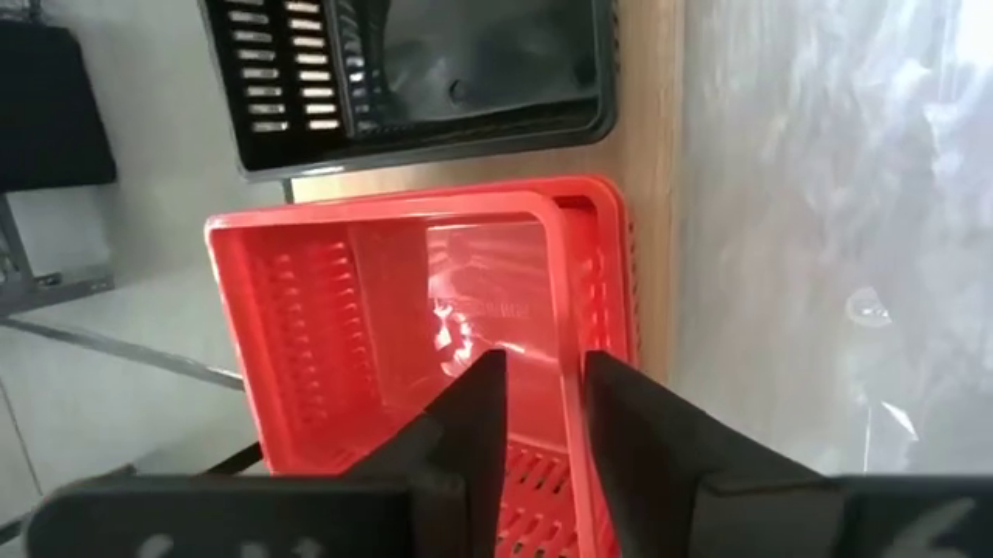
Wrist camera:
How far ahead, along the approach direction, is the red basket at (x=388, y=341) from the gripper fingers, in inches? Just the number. 5
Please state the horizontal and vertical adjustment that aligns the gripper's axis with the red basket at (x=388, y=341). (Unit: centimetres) 7 left / 6 down
